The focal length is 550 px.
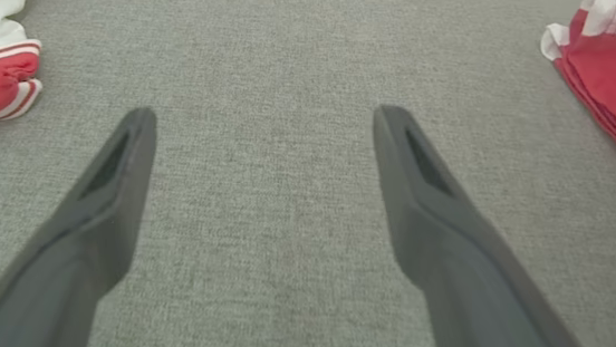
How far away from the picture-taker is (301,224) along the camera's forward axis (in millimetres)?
208

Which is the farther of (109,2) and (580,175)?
(109,2)

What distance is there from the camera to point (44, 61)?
0.820ft

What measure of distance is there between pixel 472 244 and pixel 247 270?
0.406ft

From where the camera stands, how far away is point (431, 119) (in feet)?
0.821

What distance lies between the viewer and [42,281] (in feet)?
0.232

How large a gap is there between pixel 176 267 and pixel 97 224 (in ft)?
0.380

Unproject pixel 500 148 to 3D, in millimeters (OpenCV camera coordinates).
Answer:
(82, -11, 245)

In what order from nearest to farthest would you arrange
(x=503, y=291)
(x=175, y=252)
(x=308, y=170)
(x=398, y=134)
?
(x=503, y=291), (x=398, y=134), (x=175, y=252), (x=308, y=170)

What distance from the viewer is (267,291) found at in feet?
0.628

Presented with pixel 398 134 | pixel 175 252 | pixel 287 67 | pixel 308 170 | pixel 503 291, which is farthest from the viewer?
pixel 287 67

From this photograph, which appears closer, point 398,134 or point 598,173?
point 398,134

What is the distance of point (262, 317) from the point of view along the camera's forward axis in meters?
0.187

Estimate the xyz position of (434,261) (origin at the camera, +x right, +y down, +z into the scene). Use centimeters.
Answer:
(1.8, 1.2, 8.6)

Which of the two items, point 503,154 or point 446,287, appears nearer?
point 446,287

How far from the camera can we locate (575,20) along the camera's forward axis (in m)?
0.284

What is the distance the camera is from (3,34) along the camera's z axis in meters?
0.252

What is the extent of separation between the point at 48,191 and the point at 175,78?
0.078 meters

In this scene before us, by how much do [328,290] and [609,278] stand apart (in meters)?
0.101

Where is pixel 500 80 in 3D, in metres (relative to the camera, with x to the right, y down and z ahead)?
(0.095, -0.046, 0.278)

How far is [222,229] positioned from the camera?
20.3 centimetres

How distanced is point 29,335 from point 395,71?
0.757 feet
